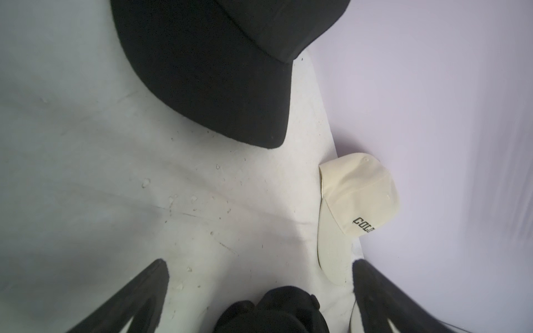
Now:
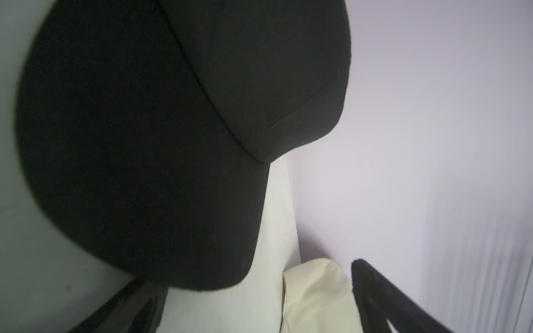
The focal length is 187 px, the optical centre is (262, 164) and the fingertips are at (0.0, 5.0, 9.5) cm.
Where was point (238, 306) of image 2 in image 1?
[279, 178]
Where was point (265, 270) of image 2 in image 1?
[300, 160]
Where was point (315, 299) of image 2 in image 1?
[351, 183]
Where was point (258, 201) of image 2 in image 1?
[283, 93]
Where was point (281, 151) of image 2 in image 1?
[298, 50]
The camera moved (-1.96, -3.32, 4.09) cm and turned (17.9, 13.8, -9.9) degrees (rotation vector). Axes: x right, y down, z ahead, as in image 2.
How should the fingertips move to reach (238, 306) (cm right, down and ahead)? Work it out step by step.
Same point in image 1: (279, 178)
Lens distortion: small, but non-square pixels can throw off triangulation
Depth by eye: about 15.9 cm
Right of the camera: about -2.0 cm
Down from the camera: about 11.4 cm
From the fingertips = (right, down, depth) - fingertips = (-2.0, 11.4, 15.9) - (0.0, 5.0, 9.5) = (-2.0, 6.4, 6.4) cm
Between the fingers? no
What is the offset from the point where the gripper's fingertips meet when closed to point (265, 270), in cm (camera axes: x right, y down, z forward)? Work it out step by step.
Same point in image 1: (300, 160)
Lens distortion: small, but non-square pixels can throw off triangulation
Depth by eye: about 20.9 cm
Right of the camera: about 0.4 cm
Down from the camera: about 11.2 cm
From the fingertips = (right, down, depth) - fingertips = (0.4, 11.2, 20.9) - (0.0, 5.0, 9.5) = (0.4, 6.2, 11.4) cm
Between the fingers? no
